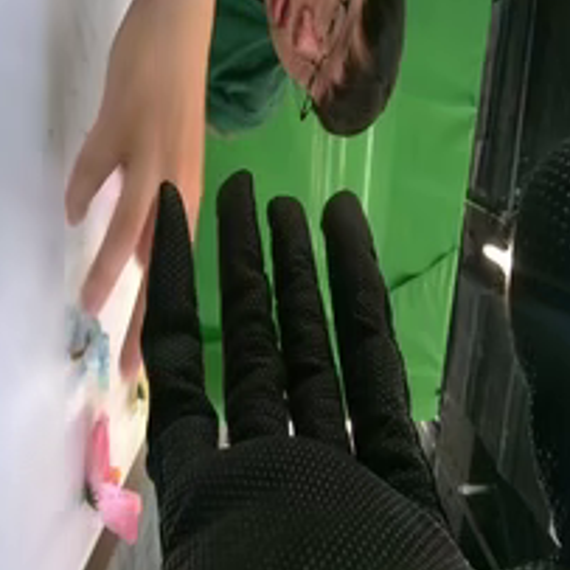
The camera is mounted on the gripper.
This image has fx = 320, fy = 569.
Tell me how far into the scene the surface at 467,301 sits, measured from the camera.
around 2.68 m

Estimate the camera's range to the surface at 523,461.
around 2.02 m

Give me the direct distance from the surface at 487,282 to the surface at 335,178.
around 1.75 m

